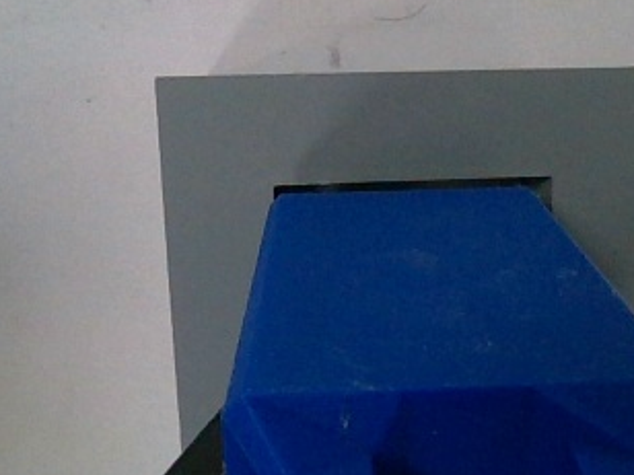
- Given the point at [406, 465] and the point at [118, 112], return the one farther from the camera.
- The point at [118, 112].
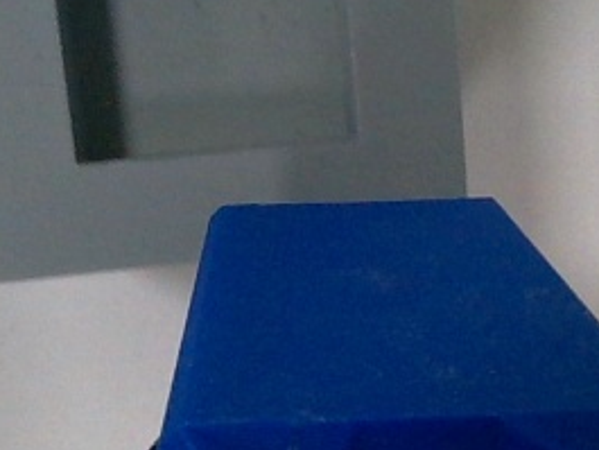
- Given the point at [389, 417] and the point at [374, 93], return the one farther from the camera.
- The point at [374, 93].
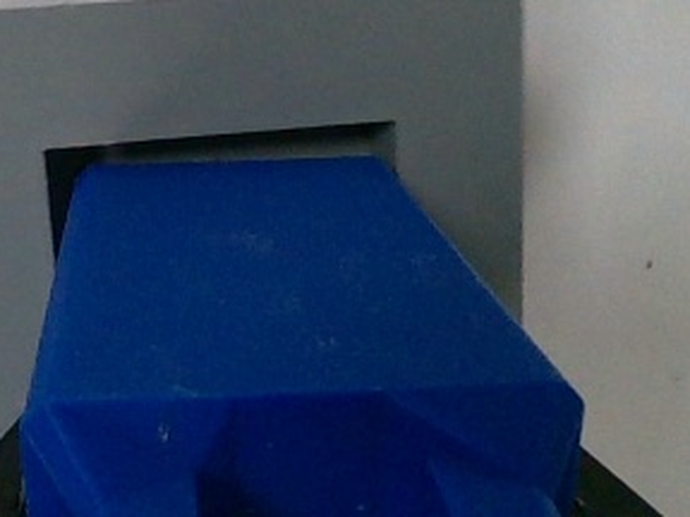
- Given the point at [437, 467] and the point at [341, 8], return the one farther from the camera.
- The point at [341, 8].
